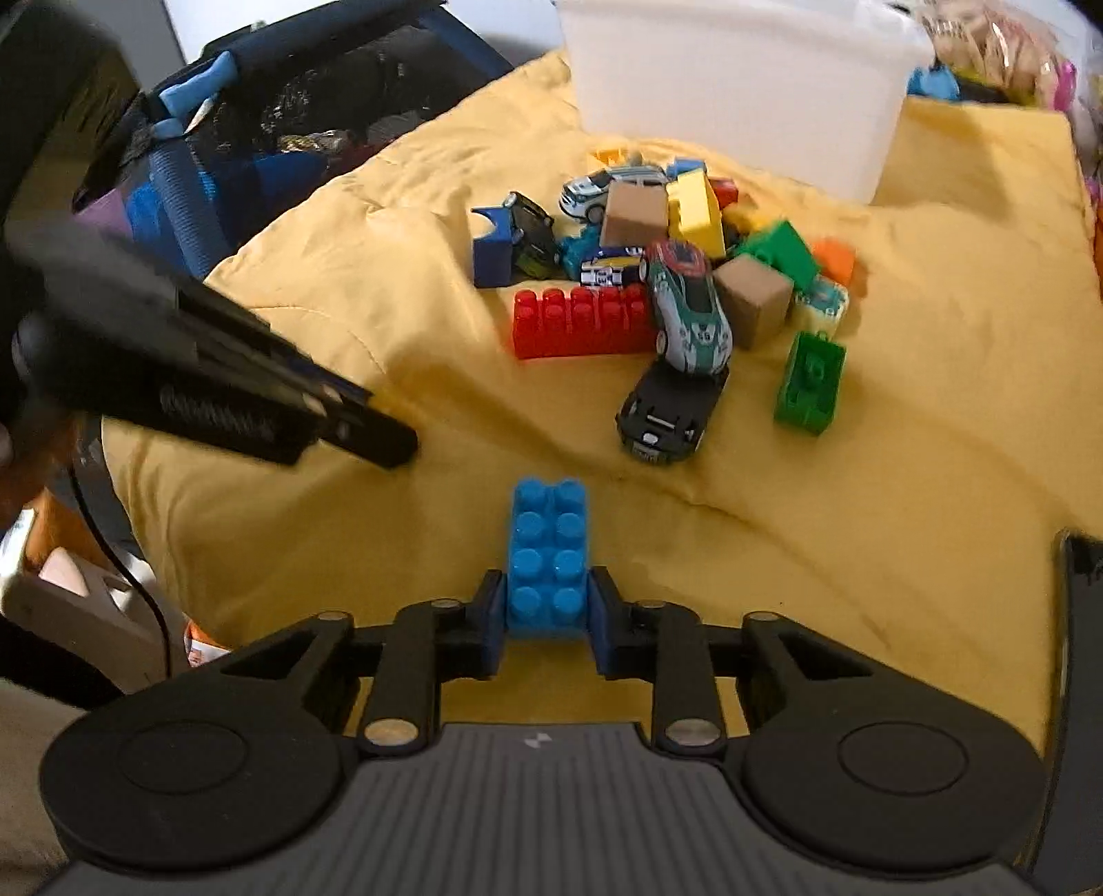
Input: In the camera image, which way should you move to go from the green-white toy car at pixel [690, 307] toward the dark blue block at pixel [491, 247], right or left?
Output: left
Input: If the camera pans right, will the white bin at pixel [745, 83] drift toward the middle of the frame?
Output: yes
